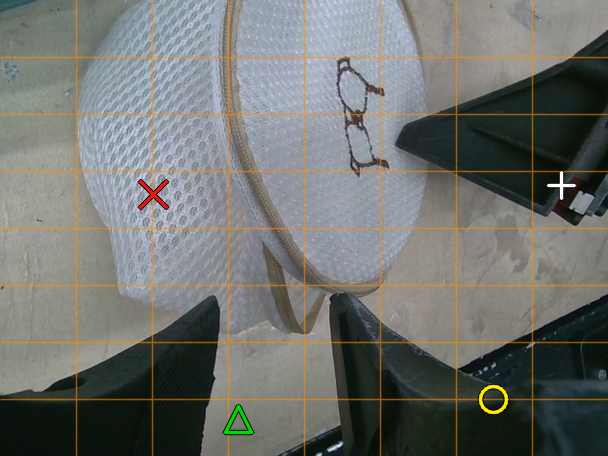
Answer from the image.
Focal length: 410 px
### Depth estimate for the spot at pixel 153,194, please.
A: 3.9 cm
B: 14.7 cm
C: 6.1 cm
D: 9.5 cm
B

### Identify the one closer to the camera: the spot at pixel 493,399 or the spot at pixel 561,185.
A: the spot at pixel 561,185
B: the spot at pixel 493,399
B

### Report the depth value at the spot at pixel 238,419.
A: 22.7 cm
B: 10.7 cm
A

